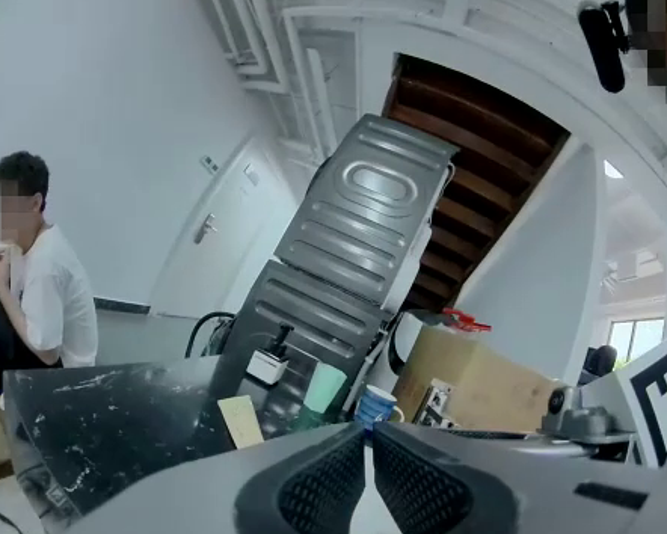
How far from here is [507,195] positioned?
4.834ft

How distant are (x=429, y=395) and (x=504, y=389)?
0.225m

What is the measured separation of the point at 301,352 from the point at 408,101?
1811 mm

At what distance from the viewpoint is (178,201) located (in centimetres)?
179.5

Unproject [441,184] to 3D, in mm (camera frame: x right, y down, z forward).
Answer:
(448, -368, 907)

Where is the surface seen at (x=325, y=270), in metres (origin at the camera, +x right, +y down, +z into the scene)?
(-0.031, 0.013, 0.846)

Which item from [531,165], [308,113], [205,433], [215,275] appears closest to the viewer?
[205,433]

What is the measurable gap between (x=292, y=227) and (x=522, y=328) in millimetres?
1306

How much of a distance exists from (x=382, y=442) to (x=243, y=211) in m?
2.838

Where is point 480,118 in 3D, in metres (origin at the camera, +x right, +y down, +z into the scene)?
(0.936, -1.059, 1.264)

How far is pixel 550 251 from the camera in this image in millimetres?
1027

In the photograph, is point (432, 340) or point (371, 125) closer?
point (432, 340)

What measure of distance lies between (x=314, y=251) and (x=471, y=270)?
1.677m

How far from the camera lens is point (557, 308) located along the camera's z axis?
777mm

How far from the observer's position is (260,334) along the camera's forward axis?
2.648ft

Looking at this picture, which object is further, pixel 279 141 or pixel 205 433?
pixel 279 141

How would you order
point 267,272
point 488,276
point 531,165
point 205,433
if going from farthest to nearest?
1. point 488,276
2. point 531,165
3. point 267,272
4. point 205,433

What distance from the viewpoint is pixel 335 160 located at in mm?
965

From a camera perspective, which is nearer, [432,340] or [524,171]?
[432,340]

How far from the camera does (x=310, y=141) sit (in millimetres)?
2392

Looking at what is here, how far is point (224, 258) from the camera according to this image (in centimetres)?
257.8

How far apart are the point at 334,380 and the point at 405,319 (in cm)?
118.4

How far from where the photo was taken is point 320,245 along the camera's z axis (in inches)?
34.39
